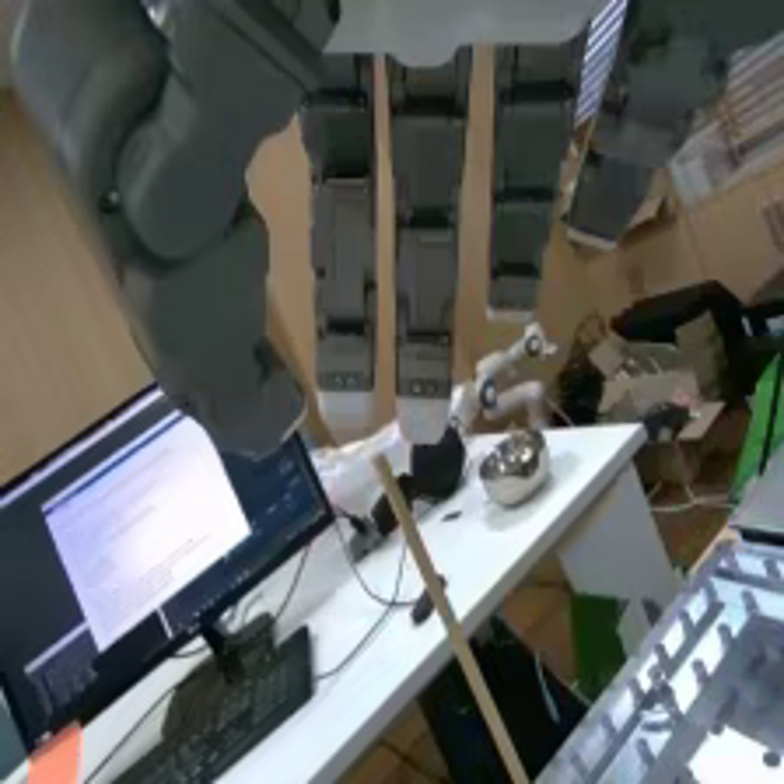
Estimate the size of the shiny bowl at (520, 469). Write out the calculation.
Real size ≈ 9.2 cm
Edges: (496, 445), (540, 489)
Size in pixels = sqrt((540 - 496)^2 + (489 - 445)^2) = 62 px
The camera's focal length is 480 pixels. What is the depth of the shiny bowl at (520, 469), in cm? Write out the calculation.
Distance = focal length * real size / size in pixels = 480 * 9.2 / 62 = 71.2 cm
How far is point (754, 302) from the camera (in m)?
1.968
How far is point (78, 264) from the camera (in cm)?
228.0
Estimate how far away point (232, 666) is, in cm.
80.0
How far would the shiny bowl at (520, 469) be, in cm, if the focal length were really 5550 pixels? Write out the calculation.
Distance = focal length * real size / size in pixels = 5550 * 9.2 / 62 = 823.5 cm
